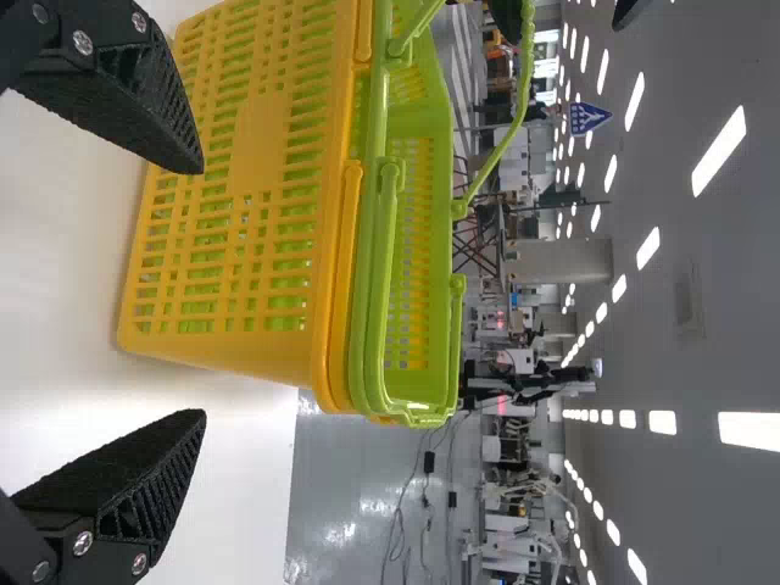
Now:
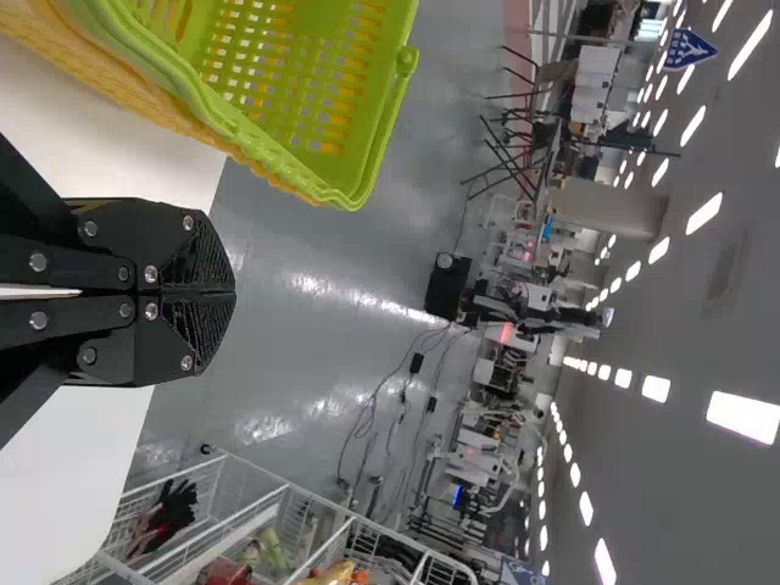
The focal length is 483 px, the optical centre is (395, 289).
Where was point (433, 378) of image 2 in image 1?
[447, 472]
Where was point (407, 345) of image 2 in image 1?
[416, 445]
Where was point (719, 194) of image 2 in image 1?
[656, 228]
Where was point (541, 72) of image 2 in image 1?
[469, 163]
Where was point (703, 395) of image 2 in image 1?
[710, 419]
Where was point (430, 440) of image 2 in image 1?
[461, 538]
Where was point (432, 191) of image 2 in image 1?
hidden
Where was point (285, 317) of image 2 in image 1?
[302, 457]
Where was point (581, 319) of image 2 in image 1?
[575, 376]
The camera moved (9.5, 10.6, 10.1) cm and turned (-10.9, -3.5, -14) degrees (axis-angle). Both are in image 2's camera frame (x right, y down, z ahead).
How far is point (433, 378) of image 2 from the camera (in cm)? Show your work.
Same point in image 1: (447, 472)
Lens distortion: small
With the camera's turn undone = (447, 472) rotated by (10.9, 3.5, 14) degrees = (440, 385)
Shift in x = 440 - 433 = 7 px, too small to triangulate
Estimated depth: about 582.1 cm
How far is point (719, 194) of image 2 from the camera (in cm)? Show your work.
Same point in image 1: (656, 228)
Lens distortion: small
With the camera's turn undone = (656, 228) rotated by (10.9, 3.5, 14) degrees = (723, 203)
Shift in y = 203 - 194 = 9 px, too small to triangulate
Estimated depth: about 574.1 cm
